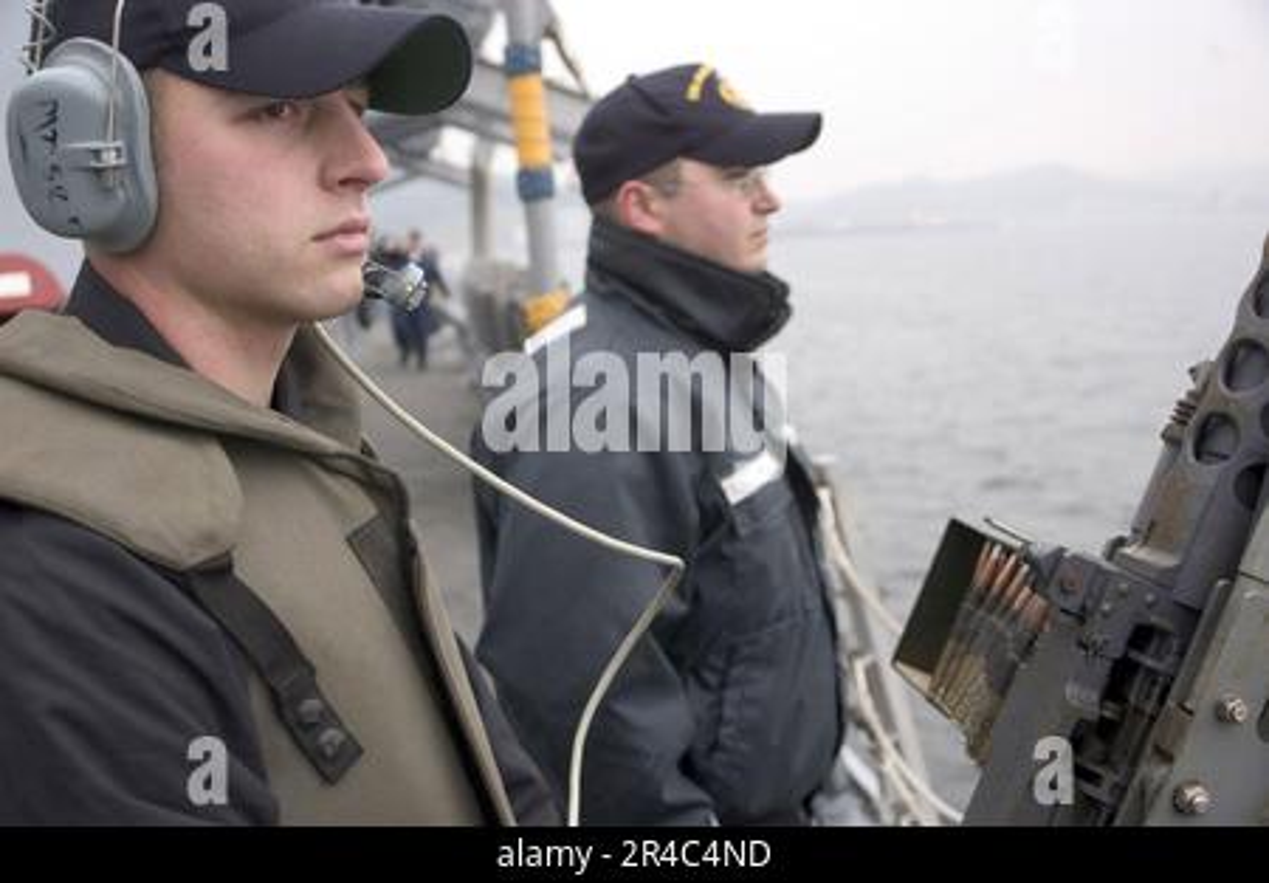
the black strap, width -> approximately 0.1 feet
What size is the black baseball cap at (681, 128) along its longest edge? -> approximately 0.9 feet
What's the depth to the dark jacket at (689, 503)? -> approximately 6.4 feet
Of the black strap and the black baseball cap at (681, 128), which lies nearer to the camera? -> the black strap
